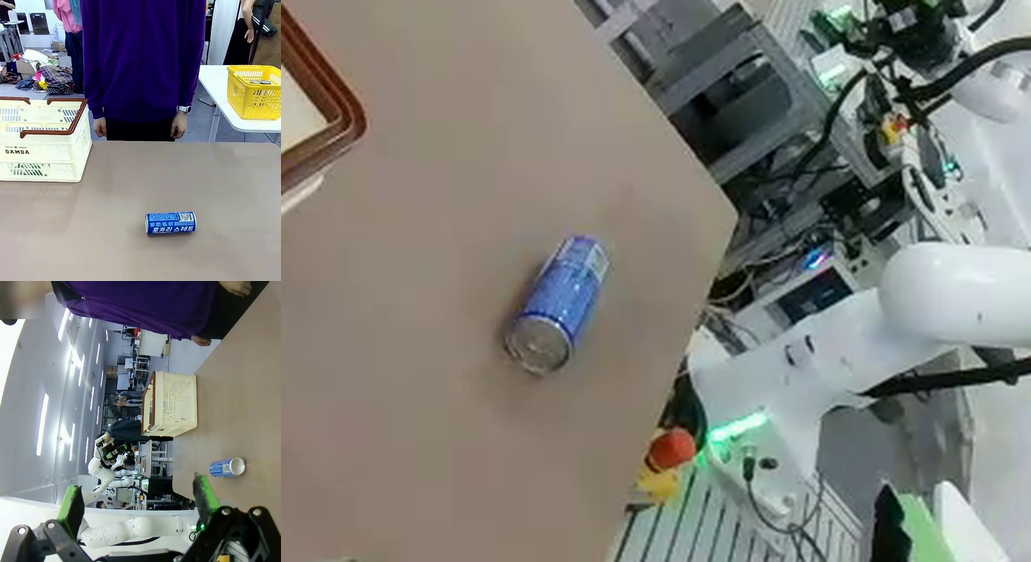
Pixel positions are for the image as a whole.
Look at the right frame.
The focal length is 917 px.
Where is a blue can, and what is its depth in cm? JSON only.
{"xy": [557, 303], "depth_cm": 70.0}
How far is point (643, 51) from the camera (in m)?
3.559
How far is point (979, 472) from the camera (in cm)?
378.9
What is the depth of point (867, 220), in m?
3.215
